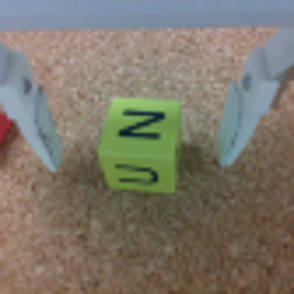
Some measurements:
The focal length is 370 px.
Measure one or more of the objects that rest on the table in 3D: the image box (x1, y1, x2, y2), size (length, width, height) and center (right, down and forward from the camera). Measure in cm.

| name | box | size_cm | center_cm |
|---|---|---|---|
| yellow-green letter cube | [98, 98, 182, 192] | [3.6, 3.3, 3.6] | [-0.1, 0.1, 18.4] |

